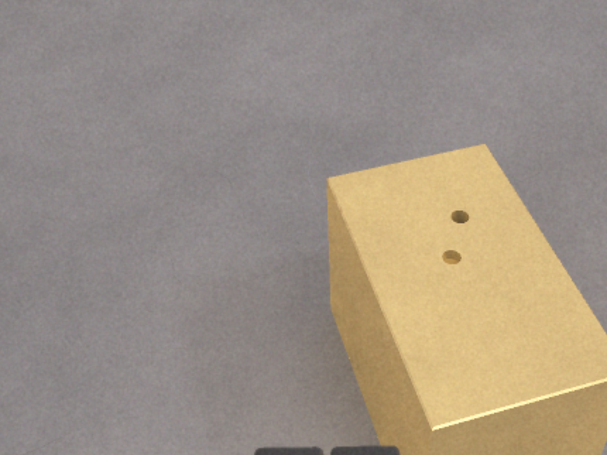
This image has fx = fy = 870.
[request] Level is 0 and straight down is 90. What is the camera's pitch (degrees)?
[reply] 47°
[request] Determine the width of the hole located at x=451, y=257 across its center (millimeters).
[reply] 5 mm
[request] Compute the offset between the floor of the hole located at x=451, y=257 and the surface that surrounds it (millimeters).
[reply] 3 mm
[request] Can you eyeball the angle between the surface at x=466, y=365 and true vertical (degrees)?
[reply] 90°
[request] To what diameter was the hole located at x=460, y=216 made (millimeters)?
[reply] 5 mm
